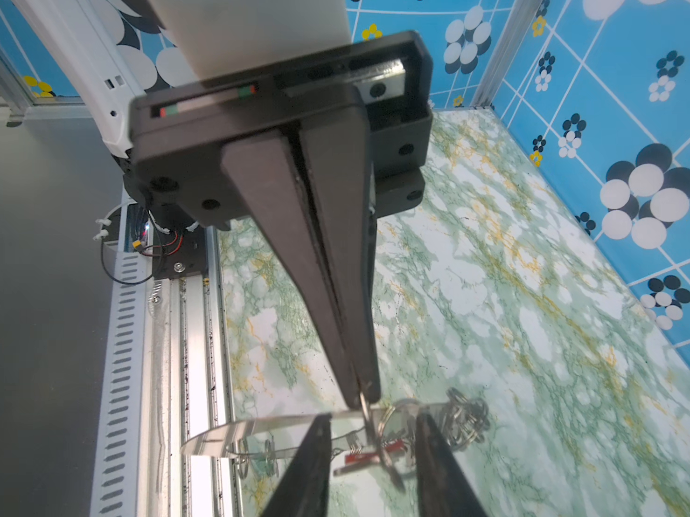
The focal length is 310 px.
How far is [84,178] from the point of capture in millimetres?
547

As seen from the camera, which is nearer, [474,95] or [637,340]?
[637,340]

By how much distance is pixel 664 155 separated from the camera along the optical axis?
500 millimetres

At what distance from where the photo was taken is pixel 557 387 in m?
0.444

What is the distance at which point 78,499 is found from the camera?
1.131 ft

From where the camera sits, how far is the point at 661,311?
53.8 cm

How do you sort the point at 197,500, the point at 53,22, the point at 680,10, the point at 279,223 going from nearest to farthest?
the point at 279,223
the point at 53,22
the point at 197,500
the point at 680,10

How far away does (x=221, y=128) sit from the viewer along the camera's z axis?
0.311 feet

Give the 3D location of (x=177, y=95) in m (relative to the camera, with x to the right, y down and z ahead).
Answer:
(-0.052, -0.048, 0.102)

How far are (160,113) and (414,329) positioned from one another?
0.426 meters

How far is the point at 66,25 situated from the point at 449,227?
1.802ft

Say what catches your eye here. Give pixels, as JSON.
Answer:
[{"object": "grey metal crescent keyring", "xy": [248, 431]}, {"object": "red plastic key tag", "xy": [360, 459]}]

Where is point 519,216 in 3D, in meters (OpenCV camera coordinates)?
(0.362, -0.082, 0.618)

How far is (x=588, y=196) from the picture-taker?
63.6 centimetres

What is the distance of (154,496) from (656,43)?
3.083 ft

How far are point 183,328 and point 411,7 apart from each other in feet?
2.341

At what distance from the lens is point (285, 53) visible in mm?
100

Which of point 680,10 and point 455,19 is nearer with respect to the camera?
point 680,10
